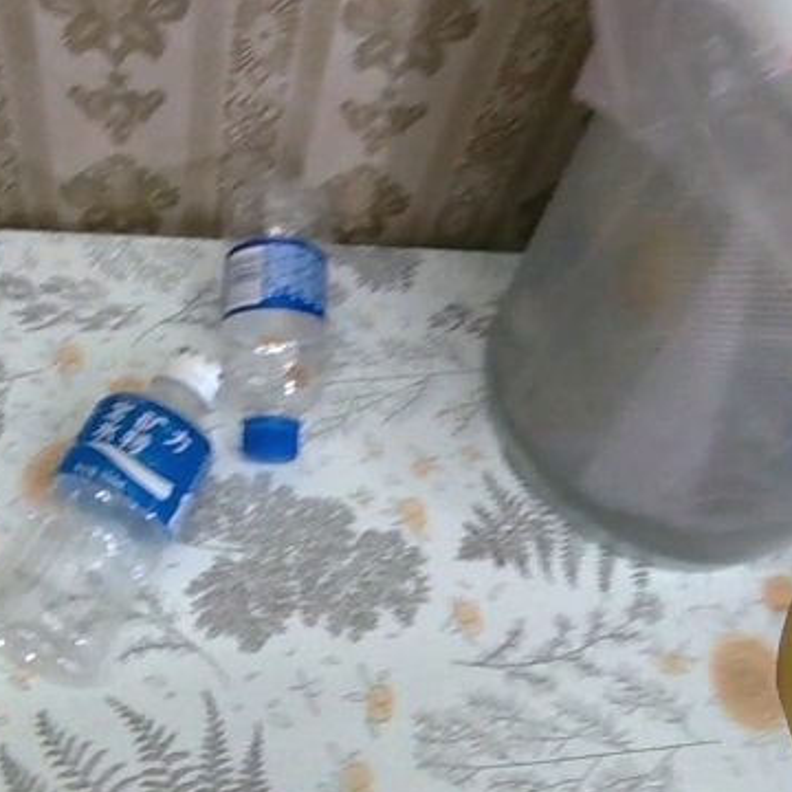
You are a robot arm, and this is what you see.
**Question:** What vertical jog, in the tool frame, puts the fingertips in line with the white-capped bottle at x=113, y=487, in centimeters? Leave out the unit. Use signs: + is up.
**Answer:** -15.1

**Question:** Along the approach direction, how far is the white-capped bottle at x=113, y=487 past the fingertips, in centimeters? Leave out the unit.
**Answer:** 23.5

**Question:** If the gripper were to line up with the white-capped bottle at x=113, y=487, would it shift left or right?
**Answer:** left

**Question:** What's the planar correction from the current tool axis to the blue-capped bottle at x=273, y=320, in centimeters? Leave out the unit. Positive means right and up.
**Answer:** [-3.1, -11.5]

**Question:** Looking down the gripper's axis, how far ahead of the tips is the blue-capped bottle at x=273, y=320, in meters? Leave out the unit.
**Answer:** 0.330

